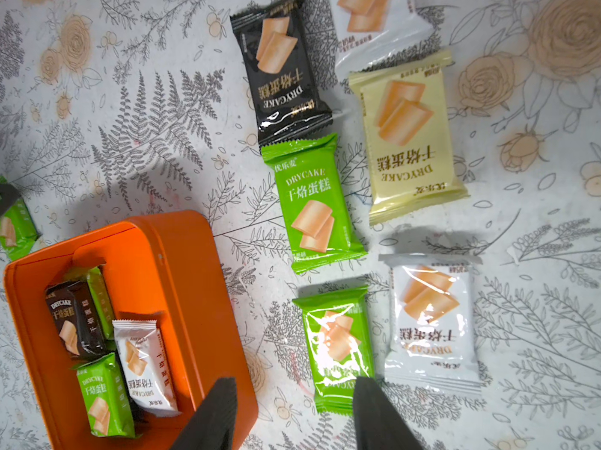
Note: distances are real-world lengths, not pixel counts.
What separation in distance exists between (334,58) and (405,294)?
14.2cm

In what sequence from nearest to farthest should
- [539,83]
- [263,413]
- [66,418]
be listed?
[539,83] < [263,413] < [66,418]

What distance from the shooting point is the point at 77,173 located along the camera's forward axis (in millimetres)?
278

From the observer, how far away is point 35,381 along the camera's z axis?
244 mm

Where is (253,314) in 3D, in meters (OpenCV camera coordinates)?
(-0.038, 0.067, 0.228)

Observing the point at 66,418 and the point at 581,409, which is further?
the point at 66,418

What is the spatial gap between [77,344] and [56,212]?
13.1 cm

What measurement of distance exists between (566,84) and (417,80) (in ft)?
0.235

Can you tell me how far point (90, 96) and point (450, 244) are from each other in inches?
12.46

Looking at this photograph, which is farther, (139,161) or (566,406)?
(139,161)

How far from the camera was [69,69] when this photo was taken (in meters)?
0.264

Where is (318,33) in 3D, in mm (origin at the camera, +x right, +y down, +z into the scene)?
(11, -113, 185)

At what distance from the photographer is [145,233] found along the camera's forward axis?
0.587ft

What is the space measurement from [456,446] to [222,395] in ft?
0.606

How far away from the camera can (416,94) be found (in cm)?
15.7

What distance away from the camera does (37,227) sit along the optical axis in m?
0.311

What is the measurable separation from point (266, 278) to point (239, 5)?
18.2cm

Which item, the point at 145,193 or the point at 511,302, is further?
the point at 145,193

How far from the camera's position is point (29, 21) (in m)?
0.274

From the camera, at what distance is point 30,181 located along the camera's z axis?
1.000 ft

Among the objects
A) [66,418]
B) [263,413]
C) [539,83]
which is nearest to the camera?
[539,83]

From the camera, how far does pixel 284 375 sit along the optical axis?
0.739 ft

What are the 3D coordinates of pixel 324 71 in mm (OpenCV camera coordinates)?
(15, -92, 187)
